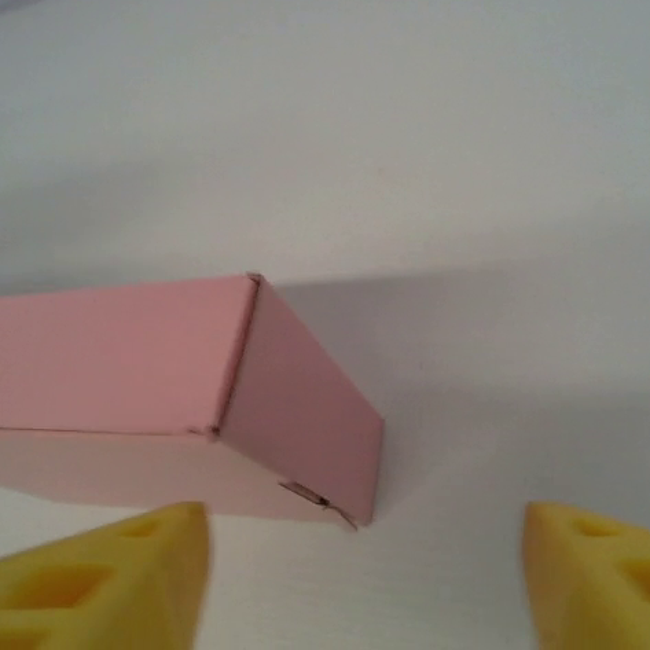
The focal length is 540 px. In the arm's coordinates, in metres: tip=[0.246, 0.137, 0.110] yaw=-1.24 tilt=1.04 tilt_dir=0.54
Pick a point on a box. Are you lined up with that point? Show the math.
Box: pixel (150, 395)
Going straight down, the gripper lands at: (472, 579)
Gap right in the picture: about -0.048 m
Gap up in the picture: about 0.028 m
Picture right, in the arm's axes = (cos(yaw), sin(yaw)) = (cos(-1.24), sin(-1.24)) = (0.325, -0.946)
Picture up, in the arm's axes = (-sin(yaw), cos(yaw)) = (0.946, 0.325)
Move = gap right * picture right + gap up * picture up = -0.048 * (0.325, -0.946) + 0.028 * (0.946, 0.325) = (0.011, 0.055) m
Goal = tip + move = (0.246, 0.137) + (0.011, 0.055) = (0.257, 0.192) m
Length of the move = sqrt(0.011^2 + 0.055^2) = 0.056 m
Lined up (within 0.02 m)? 0.056 >= 0.02, so no
